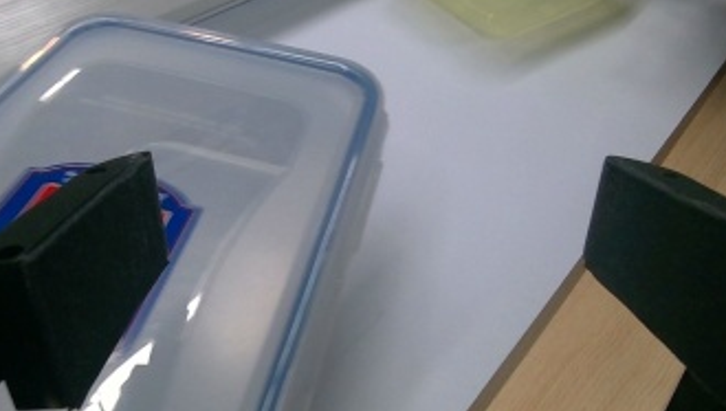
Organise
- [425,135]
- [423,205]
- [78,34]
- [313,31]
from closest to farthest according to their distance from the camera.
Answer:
1. [78,34]
2. [423,205]
3. [425,135]
4. [313,31]

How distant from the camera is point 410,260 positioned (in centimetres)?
20.5

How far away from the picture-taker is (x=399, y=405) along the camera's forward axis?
0.168 m

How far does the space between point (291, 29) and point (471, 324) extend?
0.686 ft

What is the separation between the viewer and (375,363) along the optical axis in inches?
6.93

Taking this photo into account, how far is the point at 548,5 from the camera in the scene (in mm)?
350

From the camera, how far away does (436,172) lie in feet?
0.779

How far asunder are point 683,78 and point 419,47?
174 mm

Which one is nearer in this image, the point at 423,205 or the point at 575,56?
the point at 423,205

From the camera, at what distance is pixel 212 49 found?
6.53 inches

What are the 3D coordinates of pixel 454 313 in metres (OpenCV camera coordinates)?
(0.036, 0.042, 0.192)

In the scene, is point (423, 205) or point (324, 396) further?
point (423, 205)

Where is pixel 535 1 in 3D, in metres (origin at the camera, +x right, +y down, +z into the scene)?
(0.127, -0.151, 0.350)

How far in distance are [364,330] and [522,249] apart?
0.269 feet

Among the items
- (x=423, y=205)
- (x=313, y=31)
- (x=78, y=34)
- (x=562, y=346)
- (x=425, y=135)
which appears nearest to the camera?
(x=78, y=34)

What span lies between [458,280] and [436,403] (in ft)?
0.169

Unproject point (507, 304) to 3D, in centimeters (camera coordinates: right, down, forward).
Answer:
(5.8, 4.0, 19.7)

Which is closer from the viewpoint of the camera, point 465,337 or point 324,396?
point 324,396

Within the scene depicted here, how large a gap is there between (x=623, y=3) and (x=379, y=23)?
0.198 metres

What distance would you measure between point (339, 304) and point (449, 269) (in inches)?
1.96

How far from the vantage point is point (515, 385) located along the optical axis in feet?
0.599

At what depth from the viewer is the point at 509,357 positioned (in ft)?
0.609

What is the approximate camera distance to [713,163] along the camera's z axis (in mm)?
276
